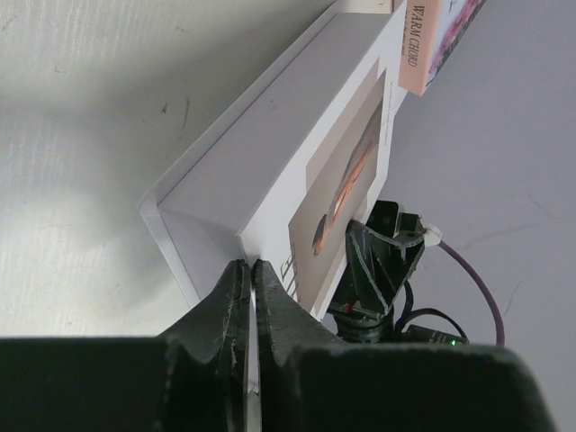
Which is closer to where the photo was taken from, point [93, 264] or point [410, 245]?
Point [93, 264] sits closer.
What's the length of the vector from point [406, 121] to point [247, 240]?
23.4 inches or so.
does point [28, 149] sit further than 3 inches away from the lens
yes
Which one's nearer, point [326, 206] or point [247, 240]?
Going with point [247, 240].
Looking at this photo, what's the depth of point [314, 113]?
About 6.7 inches from the camera.
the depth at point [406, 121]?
Approximately 26.0 inches.
